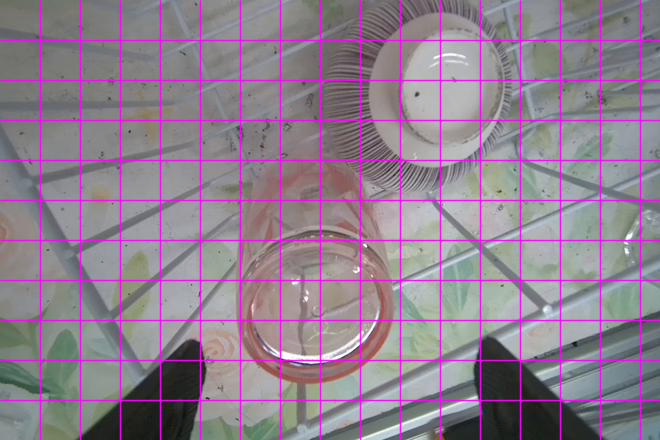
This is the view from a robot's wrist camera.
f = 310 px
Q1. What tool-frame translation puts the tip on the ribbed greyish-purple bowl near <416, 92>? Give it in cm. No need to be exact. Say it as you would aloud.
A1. right four centimetres, up six centimetres, forward eight centimetres

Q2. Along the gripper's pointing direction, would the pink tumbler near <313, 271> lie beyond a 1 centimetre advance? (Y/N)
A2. Y

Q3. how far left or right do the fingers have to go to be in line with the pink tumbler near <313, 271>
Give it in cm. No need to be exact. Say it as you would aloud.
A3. left one centimetre

